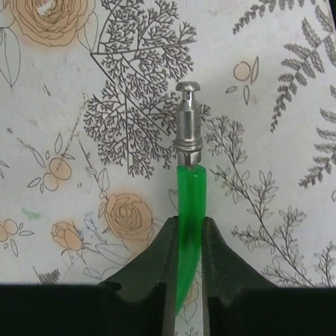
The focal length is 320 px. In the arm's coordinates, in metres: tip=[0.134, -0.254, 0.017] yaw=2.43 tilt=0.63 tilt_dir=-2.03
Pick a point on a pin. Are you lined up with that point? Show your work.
Pin: pixel (188, 120)
Spot straight below the gripper: (195, 215)
Error right in the picture ≈ -0.001 m
Error up in the picture ≈ 0.047 m
Picture right, in the arm's axes = (cos(yaw), sin(yaw)) = (cos(2.43), sin(2.43)) = (-0.757, 0.653)
Picture up, in the arm's axes = (-sin(yaw), cos(yaw)) = (-0.653, -0.757)
Move = error right × picture right + error up × picture up = -0.001 × (-0.757, 0.653) + 0.047 × (-0.653, -0.757) = (-0.030, -0.036) m
Target = tip + move = (0.134, -0.254) + (-0.030, -0.036) = (0.104, -0.290) m
Distance to move = √((-0.030)² + (-0.036)²) = 0.047 m
Lined up (within 0.02 m)? 0.047 ≥ 0.02, so no
